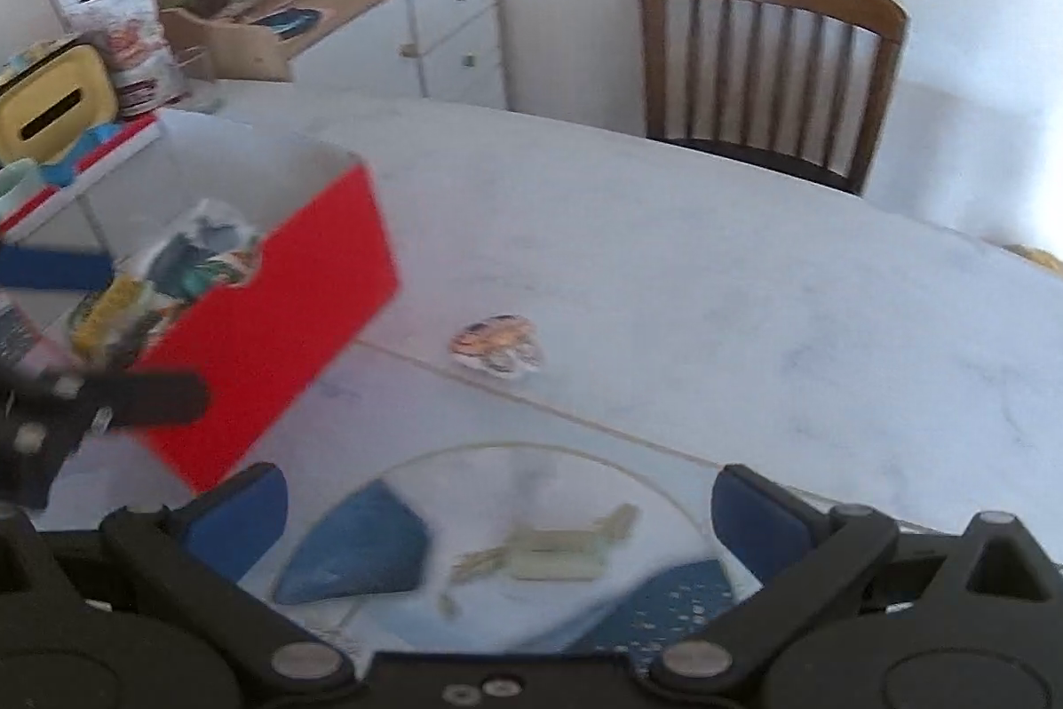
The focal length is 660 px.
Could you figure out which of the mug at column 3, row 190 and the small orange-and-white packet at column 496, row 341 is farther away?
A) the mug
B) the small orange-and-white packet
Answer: A
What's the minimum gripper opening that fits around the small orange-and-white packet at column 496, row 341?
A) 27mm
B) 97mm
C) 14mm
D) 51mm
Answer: D
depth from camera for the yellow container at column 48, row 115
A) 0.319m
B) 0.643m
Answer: B
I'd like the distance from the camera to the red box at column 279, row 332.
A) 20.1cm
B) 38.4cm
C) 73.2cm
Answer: B
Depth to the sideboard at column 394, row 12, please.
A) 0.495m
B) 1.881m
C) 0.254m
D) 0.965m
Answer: D
